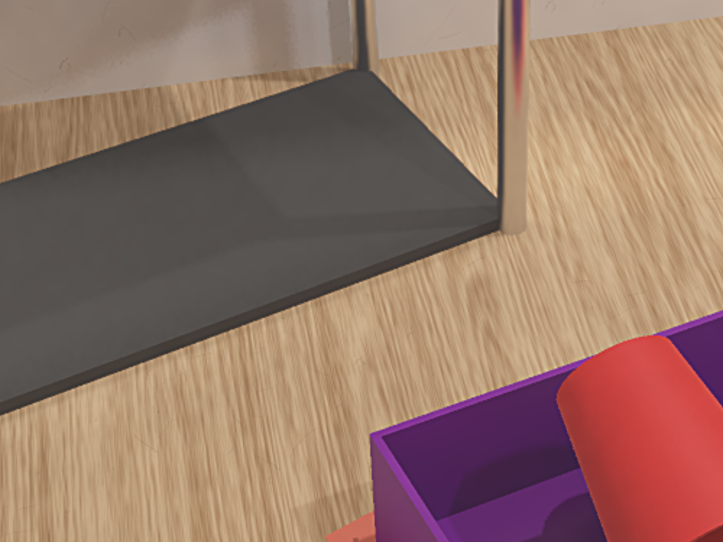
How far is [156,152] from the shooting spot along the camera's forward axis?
3.722 feet

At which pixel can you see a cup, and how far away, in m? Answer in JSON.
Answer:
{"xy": [671, 476], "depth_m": 0.747}

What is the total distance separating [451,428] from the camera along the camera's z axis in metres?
0.856

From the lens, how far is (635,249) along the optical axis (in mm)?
1053

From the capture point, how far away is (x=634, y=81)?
1.188 meters

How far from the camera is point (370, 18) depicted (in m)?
1.169

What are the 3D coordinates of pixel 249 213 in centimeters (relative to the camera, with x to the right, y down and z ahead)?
(-6.8, -3.5, 108.2)

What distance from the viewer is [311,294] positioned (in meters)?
1.029

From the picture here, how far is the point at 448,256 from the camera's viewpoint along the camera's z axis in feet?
3.465

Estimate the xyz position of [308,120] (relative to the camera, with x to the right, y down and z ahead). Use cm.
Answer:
(-3.4, -9.7, 115.4)

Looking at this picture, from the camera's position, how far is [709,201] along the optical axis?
3.560 ft
